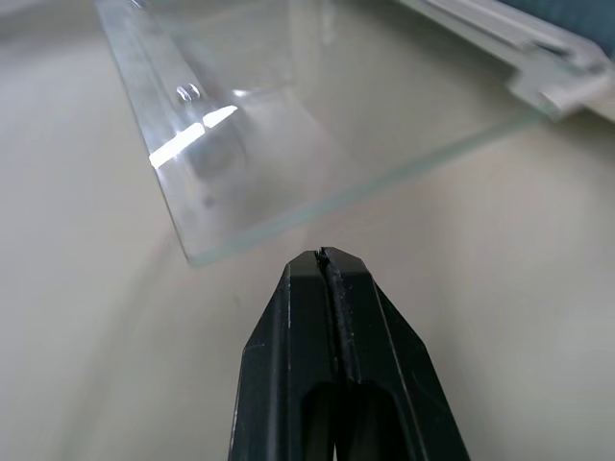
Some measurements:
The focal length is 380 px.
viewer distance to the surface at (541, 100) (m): 0.132
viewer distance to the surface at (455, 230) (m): 0.127
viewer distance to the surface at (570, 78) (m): 0.128
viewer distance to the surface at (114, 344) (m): 0.121
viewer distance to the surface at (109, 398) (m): 0.110
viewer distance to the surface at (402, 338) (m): 0.064
